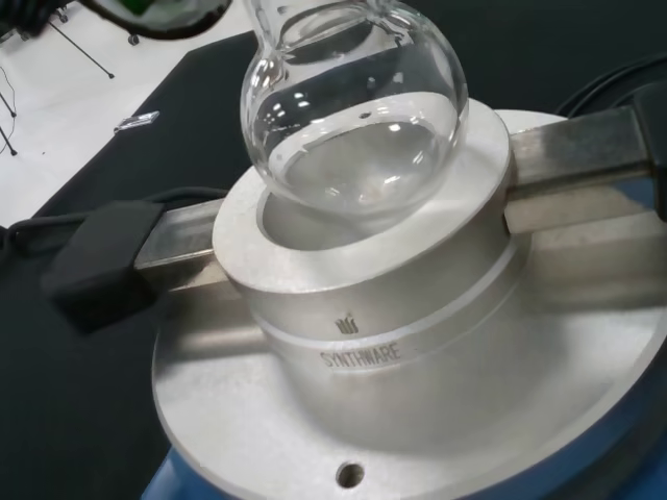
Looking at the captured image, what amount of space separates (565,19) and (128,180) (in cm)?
34.9

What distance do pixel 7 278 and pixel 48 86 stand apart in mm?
3612

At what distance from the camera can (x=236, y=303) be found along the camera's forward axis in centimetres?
18.2

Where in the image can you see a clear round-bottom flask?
(354,116)

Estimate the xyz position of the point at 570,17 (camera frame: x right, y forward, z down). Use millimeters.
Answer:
(166, 456, -166)

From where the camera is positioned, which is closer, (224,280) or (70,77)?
(224,280)

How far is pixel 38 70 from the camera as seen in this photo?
13.106 feet

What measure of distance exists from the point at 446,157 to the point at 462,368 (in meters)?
0.047

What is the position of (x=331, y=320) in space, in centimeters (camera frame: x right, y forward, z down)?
(-0.1, 14.1, 1.5)

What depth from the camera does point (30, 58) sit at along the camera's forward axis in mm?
4228

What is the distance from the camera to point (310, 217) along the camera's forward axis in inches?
6.50

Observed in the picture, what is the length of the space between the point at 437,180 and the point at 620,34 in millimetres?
337

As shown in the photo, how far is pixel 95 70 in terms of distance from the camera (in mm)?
3576

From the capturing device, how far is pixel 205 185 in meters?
0.454

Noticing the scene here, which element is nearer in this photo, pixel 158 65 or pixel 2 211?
pixel 2 211

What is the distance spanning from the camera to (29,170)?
9.171ft

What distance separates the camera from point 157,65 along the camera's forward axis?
3.236 m

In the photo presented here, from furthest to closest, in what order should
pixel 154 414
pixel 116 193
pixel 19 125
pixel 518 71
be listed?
pixel 19 125 > pixel 116 193 > pixel 518 71 > pixel 154 414
